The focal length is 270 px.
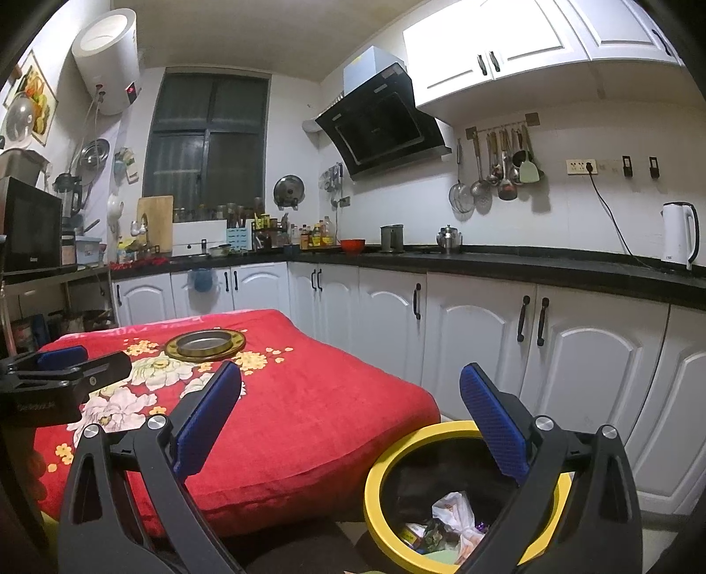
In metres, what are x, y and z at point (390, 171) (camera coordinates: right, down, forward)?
(0.275, -0.817, 1.727)

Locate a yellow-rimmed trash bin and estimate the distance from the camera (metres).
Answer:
(388,458), 0.313 metres

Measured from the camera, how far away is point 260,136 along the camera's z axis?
2.226 meters

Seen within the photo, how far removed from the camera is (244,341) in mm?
575

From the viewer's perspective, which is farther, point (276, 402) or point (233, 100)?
point (233, 100)

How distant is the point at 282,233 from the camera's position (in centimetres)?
231.2

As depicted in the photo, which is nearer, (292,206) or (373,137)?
(373,137)

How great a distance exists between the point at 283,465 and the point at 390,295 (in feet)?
2.865

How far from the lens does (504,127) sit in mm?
1007

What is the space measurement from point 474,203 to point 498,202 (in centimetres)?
14.5

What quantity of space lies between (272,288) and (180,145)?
1.691 m

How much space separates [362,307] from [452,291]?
1.630ft

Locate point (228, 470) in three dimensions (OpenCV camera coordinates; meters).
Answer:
(-0.128, 0.190, 0.217)

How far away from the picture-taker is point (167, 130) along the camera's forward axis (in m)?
1.751

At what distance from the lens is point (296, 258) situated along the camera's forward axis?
5.823ft

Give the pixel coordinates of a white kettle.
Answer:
(680, 233)

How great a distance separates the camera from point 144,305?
4.393 ft

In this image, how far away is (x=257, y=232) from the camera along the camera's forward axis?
2.225m

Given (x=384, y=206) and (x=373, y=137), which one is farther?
(x=384, y=206)
